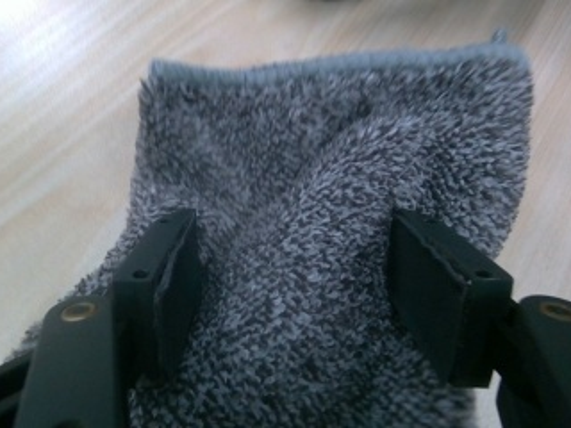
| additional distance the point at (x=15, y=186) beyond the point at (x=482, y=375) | 1.9 inches |
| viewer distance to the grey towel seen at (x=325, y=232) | 3.7 inches |
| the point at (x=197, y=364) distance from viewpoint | 3.3 inches |
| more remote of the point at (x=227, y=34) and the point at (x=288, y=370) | The point at (x=227, y=34) |
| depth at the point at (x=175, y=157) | 4.2 inches |
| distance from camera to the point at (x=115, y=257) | 3.8 inches |
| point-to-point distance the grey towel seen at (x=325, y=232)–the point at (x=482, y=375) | 1.6 inches |
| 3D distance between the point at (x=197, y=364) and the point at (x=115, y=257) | 1.4 inches |
